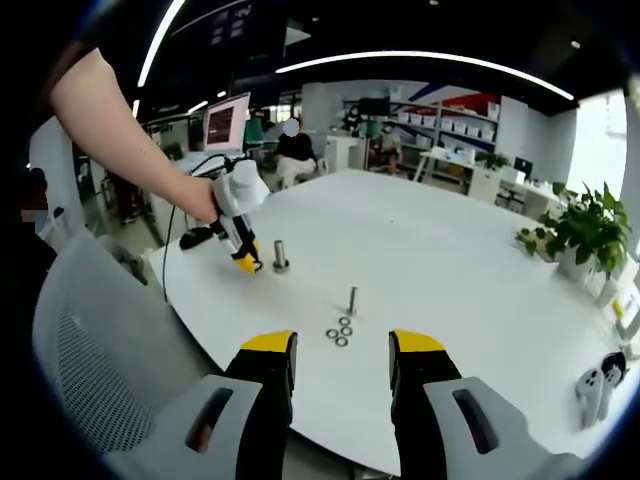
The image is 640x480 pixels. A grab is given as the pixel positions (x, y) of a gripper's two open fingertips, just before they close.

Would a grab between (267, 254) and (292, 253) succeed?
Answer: Yes

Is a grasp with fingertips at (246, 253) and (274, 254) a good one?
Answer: No

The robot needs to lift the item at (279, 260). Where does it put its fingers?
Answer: [[265, 255], [294, 255]]

